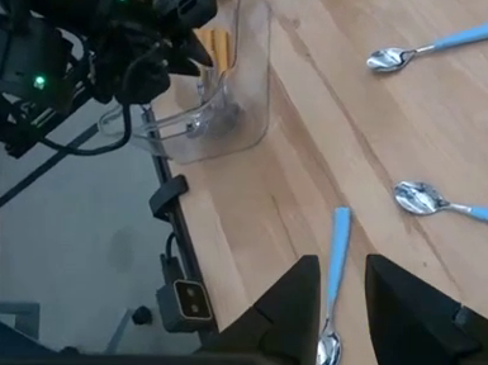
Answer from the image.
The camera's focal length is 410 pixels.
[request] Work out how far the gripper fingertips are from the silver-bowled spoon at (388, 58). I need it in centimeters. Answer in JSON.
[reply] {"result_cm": 37.0}
